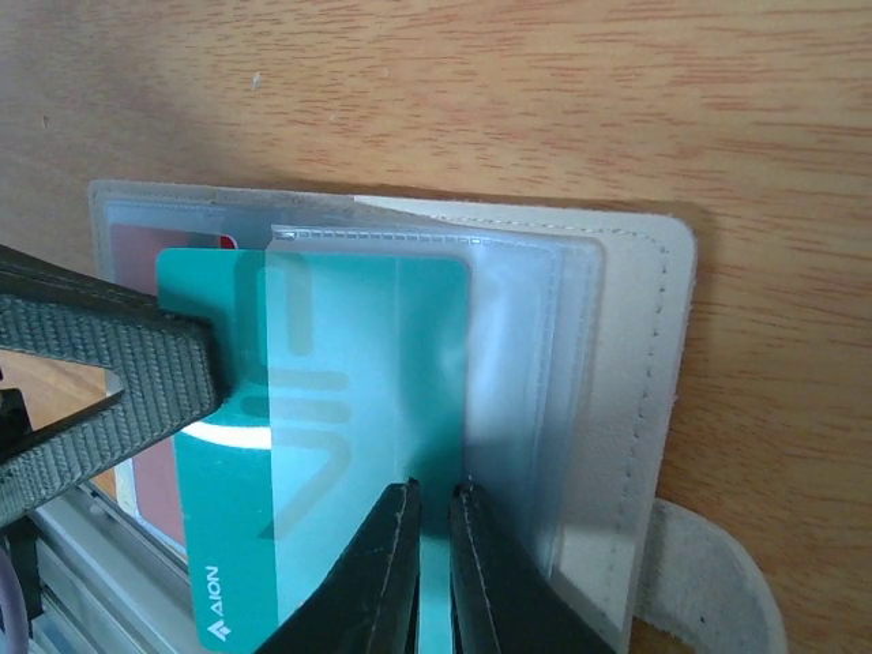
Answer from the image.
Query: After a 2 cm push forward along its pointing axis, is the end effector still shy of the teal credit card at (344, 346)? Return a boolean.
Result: False
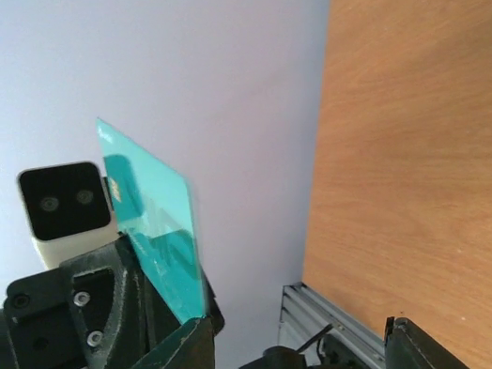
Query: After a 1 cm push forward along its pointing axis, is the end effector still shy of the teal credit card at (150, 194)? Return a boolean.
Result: True
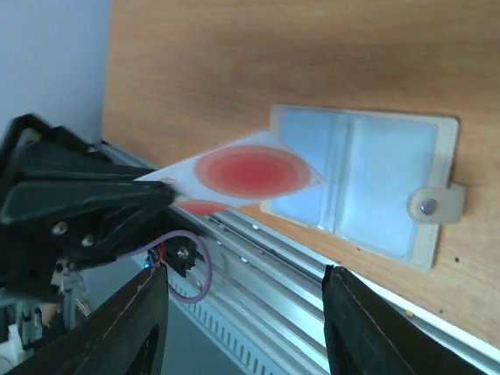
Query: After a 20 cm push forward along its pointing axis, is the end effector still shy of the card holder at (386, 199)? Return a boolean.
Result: False
